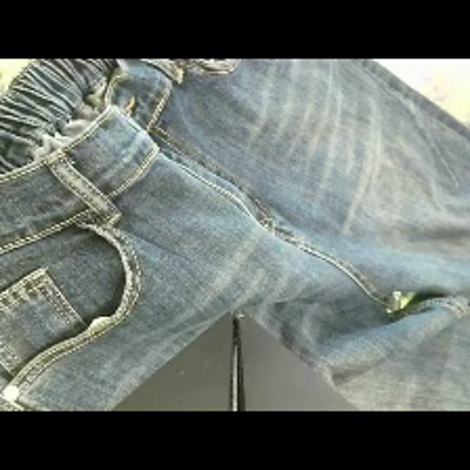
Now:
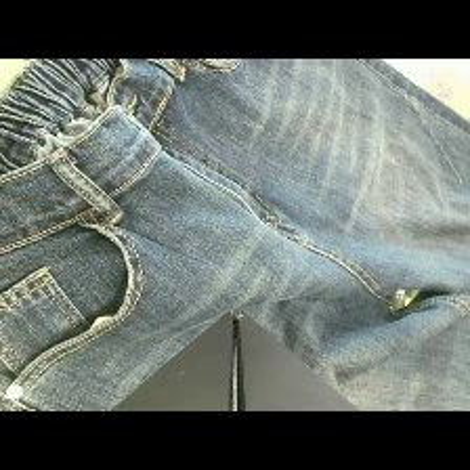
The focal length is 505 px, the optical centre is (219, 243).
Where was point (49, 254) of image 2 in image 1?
[47, 255]
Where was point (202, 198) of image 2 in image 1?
[200, 200]
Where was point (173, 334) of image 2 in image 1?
[170, 335]
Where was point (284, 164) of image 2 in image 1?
[281, 166]
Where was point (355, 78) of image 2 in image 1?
[351, 81]
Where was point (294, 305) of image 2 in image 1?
[292, 307]
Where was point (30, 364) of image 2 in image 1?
[27, 364]
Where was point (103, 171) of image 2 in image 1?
[101, 172]
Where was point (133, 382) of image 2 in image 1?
[130, 384]
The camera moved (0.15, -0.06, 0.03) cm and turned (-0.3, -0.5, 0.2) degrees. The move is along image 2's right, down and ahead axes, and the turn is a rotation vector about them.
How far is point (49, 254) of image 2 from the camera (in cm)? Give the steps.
Same point in image 1: (47, 255)
Lens distortion: small
Corrected for the turn = (47, 255) rotated by (0.3, 0.5, -0.2) degrees = (52, 253)
Parallax in x = 52 - 49 = 3 px, too small to triangulate
Depth ≈ 30.5 cm
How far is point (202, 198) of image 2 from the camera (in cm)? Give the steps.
Same point in image 1: (200, 200)
Lens distortion: small
Corrected for the turn = (200, 200) rotated by (0.3, 0.5, -0.2) degrees = (204, 197)
Parallax in x = 204 - 202 = 2 px, too small to triangulate
Depth ≈ 35.0 cm
